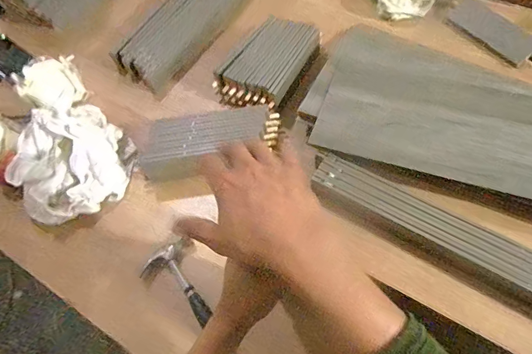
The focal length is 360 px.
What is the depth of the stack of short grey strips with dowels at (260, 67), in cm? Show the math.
Edge pixels: (215, 79), (319, 33)
Physical size ≈ 23.5 cm
Size in the image = √((319 − 215)² + (79 − 33)²) = 114 px
Distance = focal length × physical size ÷ size in the image = 360 × 23.5 ÷ 114 = 74.2 cm
